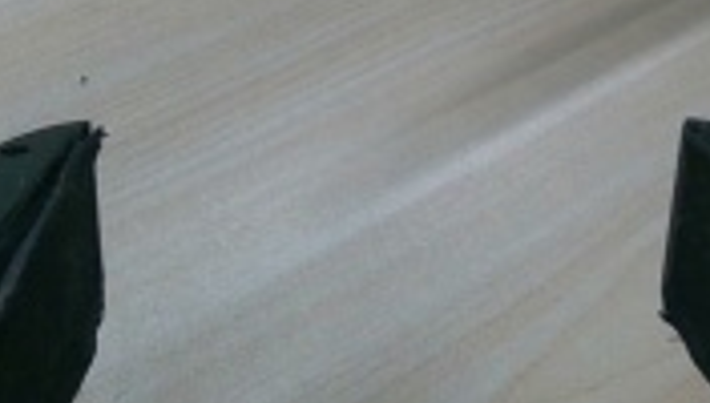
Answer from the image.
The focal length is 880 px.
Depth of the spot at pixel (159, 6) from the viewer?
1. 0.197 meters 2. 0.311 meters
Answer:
1.
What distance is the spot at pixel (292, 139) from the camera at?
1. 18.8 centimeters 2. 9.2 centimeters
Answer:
1.
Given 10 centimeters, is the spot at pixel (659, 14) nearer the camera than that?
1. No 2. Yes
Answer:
1.
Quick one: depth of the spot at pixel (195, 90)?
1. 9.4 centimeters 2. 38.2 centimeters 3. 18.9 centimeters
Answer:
3.
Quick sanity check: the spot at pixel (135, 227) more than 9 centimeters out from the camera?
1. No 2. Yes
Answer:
2.
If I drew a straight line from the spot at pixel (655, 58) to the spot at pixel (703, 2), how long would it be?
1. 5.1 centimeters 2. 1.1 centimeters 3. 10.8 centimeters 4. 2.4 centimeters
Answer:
4.
